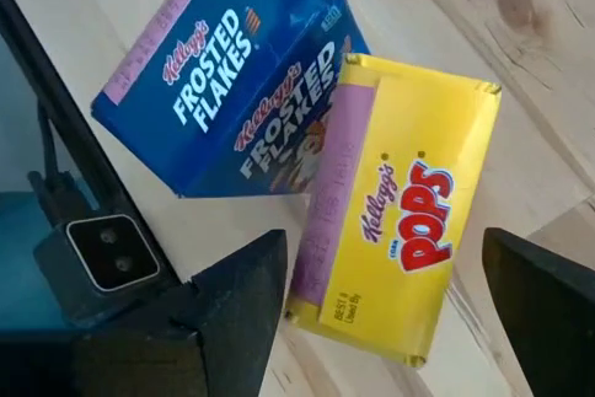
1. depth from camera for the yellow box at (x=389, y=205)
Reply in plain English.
The yellow box at (x=389, y=205) is at a depth of 9.3 cm.
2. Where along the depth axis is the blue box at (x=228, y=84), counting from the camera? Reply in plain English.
Seen from the camera, the blue box at (x=228, y=84) lies at a depth of 10.5 cm.
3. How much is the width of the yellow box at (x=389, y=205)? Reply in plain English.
Edge to edge, the yellow box at (x=389, y=205) spans 3.7 cm.
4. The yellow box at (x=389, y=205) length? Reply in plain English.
The longest visible dimension of the yellow box at (x=389, y=205) is 6.7 cm.
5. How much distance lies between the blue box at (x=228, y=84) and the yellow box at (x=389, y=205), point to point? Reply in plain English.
In the real scene, the blue box at (x=228, y=84) and the yellow box at (x=389, y=205) are separated by 5.3 cm, point to point.
